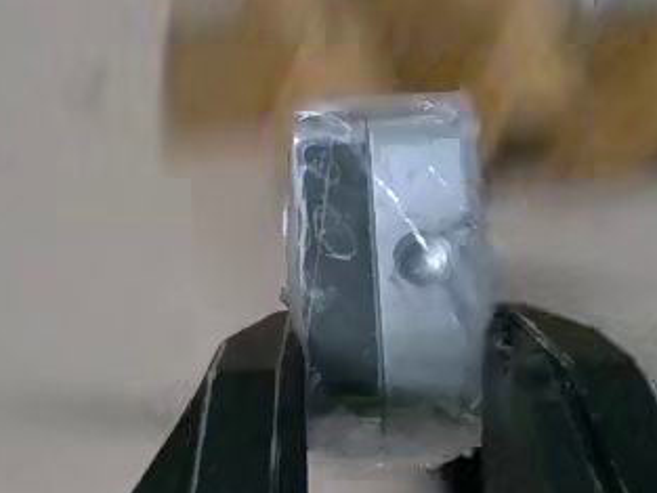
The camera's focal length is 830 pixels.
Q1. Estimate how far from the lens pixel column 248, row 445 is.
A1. Close to 6.9 centimeters.

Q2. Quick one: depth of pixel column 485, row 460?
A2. Pixel column 485, row 460 sits about 9.1 centimeters away.

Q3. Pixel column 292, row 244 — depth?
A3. 9.7 centimeters, roughly.

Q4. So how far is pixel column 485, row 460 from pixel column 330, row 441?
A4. Close to 1.8 centimeters.

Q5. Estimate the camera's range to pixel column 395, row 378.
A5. 9.2 centimeters from the camera.

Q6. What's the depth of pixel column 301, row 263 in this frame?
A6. Somewhere near 9.5 centimeters.

